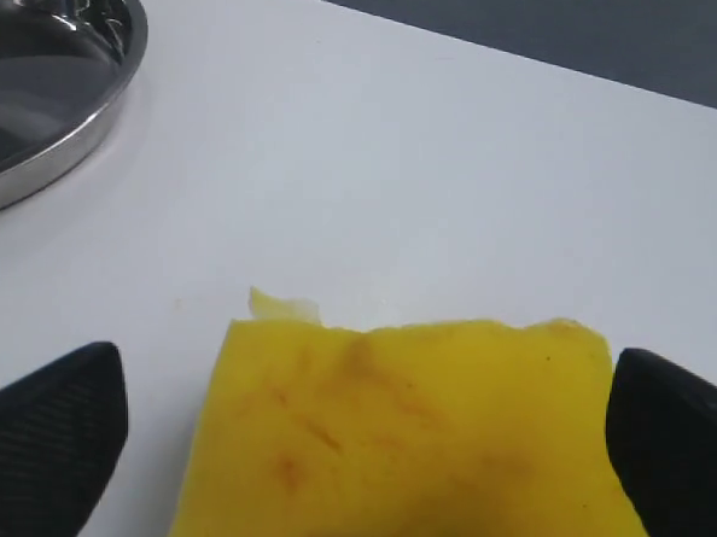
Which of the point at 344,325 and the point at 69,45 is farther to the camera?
the point at 69,45

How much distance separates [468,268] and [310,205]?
8.5 centimetres

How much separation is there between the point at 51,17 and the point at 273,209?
22.1 cm

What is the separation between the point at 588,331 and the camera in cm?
19.0

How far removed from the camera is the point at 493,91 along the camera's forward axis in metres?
0.36

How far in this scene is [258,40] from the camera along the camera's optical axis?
38.3cm

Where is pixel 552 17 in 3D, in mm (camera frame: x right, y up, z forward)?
(272, 353, 831)

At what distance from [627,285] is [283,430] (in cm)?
18.3

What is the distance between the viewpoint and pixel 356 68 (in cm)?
36.8

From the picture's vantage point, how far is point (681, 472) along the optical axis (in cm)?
9.8

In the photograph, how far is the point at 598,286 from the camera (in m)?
0.27

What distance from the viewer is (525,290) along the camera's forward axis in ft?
0.89

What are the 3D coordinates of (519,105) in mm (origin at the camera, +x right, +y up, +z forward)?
(95, 96, 349)

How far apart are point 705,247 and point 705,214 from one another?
2.3 cm

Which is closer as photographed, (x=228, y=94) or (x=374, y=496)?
(x=374, y=496)

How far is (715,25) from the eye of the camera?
75.6 centimetres

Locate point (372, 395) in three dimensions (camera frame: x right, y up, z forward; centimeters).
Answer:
(0.4, -3.7, 17.4)

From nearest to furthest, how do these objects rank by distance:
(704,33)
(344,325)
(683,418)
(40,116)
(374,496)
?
(683,418)
(374,496)
(344,325)
(40,116)
(704,33)

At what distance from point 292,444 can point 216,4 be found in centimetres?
34.2

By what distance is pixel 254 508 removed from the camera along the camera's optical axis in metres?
0.15

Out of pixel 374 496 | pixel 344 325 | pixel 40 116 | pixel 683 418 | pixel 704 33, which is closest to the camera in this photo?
pixel 683 418

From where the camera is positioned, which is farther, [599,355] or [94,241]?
[94,241]

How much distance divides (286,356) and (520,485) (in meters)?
0.07
